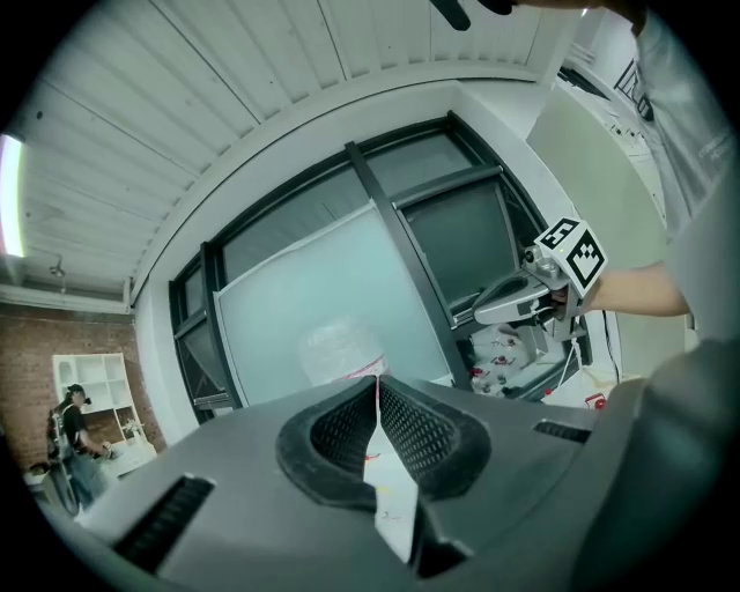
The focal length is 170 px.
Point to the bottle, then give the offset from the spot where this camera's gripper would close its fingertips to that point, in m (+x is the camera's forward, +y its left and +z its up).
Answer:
(341, 347), offset (0.334, 0.084, -0.088)

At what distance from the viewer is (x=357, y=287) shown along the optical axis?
3.634ft

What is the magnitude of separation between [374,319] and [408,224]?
0.66 m

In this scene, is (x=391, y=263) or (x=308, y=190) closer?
(x=391, y=263)

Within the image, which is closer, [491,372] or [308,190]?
[491,372]

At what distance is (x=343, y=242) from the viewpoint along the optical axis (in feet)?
3.79

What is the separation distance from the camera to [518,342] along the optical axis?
4.142 feet

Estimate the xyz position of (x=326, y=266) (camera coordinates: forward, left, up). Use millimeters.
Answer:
(1159, 299, 187)

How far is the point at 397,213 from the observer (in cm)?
100.6

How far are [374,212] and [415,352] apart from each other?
3.148 ft

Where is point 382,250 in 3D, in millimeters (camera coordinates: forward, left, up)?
(1102, -74, 281)

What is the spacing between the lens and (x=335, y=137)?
3.521 feet

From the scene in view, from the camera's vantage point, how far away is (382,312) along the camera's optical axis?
1.07 metres

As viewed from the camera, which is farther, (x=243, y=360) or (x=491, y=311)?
(x=243, y=360)

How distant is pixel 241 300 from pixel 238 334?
0.30m

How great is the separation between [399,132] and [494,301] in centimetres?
165.4

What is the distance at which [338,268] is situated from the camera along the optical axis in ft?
3.75

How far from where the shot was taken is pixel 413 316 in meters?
1.03
